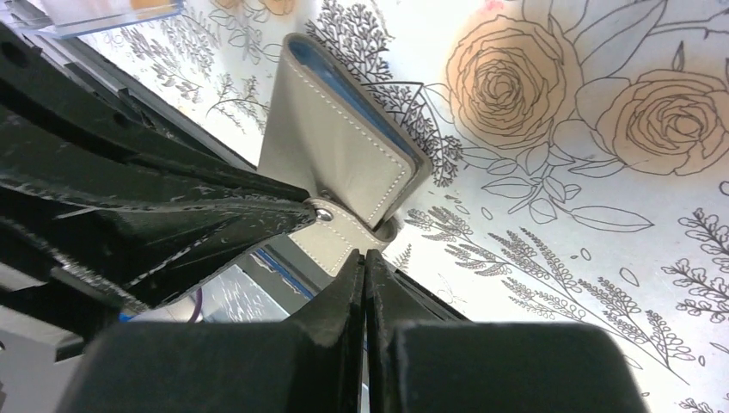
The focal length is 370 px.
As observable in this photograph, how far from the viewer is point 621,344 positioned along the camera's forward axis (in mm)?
126

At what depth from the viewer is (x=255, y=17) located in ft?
0.557

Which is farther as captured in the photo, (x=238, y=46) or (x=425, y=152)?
(x=238, y=46)

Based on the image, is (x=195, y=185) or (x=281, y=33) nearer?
(x=195, y=185)

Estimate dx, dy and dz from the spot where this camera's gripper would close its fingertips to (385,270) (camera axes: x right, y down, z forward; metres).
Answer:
(0.006, 0.001, -0.032)

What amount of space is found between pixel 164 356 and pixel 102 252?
122 millimetres

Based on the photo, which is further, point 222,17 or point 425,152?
point 222,17

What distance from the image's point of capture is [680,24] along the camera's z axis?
0.257 feet

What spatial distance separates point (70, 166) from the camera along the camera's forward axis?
0.104 meters

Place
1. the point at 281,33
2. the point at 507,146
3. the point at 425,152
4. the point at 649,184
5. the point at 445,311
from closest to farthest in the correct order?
1. the point at 649,184
2. the point at 507,146
3. the point at 425,152
4. the point at 281,33
5. the point at 445,311

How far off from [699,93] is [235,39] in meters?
0.188

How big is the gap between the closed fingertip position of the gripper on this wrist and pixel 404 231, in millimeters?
32

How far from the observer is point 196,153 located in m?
0.144

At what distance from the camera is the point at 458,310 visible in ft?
0.581

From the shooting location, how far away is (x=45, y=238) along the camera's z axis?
0.107 m

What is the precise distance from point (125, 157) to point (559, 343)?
0.139m

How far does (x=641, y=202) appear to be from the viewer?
100 millimetres

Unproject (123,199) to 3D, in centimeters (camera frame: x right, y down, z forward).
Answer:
(-7.4, -0.4, 11.2)

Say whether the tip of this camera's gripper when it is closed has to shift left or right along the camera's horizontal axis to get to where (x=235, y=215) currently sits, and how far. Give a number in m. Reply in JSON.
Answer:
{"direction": "left", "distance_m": 0.053}

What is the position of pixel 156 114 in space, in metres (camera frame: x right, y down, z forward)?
(-0.188, -0.086, 0.329)

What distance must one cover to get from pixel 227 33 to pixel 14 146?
12.5cm

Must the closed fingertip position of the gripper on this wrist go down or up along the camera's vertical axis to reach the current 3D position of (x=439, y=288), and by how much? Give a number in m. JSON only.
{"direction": "down", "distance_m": 0.019}

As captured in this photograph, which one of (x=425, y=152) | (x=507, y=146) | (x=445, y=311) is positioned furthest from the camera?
(x=445, y=311)

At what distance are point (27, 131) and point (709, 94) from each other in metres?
0.166

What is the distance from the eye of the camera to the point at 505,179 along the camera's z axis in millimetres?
125

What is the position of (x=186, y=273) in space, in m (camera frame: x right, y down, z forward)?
(-0.079, 0.027, 0.160)

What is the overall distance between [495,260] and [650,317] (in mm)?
51
